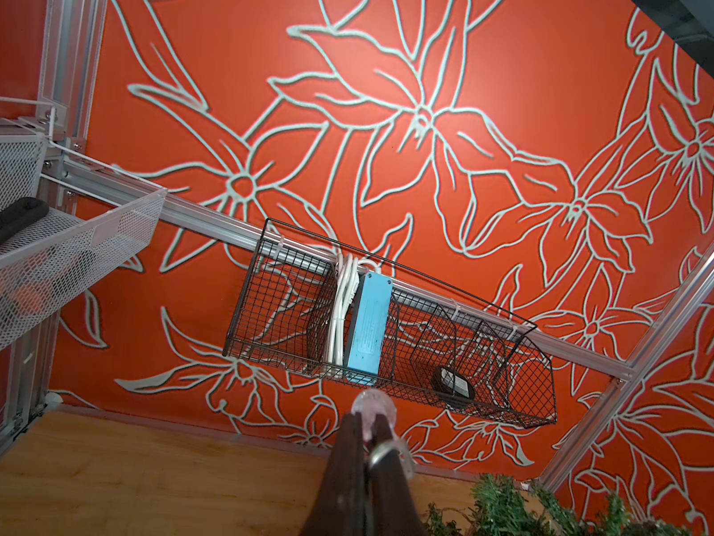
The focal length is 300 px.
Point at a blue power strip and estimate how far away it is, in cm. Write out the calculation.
Location: (374, 295)
Edge pixels: (351, 319), (386, 325)
Apparent size = √((386 - 351)² + (325 - 319)²) = 36 px
Real size ≈ 5.5 cm
Depth = focal length · real size / apparent size = 300 · 5.5 / 36 = 45.8 cm
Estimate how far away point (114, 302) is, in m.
0.47
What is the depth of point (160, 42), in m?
0.37
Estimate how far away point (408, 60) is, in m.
0.44
